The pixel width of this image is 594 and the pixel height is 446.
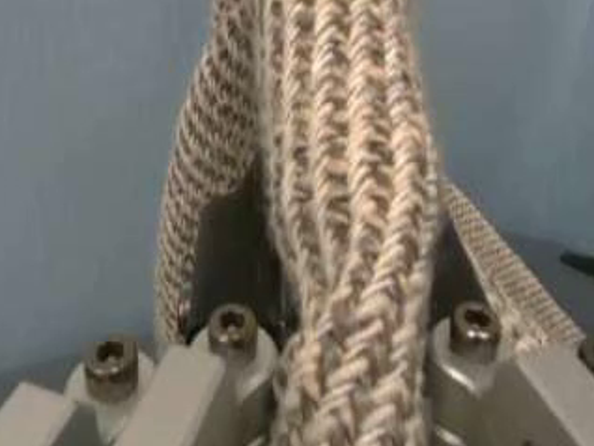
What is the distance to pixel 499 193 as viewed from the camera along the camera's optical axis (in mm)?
861

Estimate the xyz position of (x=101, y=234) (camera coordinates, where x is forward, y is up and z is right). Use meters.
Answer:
(0.571, -0.008, -0.189)

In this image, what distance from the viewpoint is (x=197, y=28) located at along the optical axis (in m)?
0.541

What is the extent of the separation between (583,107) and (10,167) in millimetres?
678

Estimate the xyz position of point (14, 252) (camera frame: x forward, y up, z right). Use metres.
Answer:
(0.535, -0.020, -0.259)

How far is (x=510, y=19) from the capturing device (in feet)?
2.430

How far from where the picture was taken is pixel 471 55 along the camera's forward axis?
729 mm

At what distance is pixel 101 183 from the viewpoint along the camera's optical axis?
0.552m

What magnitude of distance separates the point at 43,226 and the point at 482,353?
515mm

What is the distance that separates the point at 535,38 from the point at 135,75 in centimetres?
51.1

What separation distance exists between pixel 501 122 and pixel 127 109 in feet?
1.634

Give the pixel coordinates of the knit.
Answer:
[333,118]

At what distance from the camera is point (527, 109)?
820 millimetres

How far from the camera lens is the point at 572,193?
0.820 m

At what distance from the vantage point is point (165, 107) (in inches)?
21.87
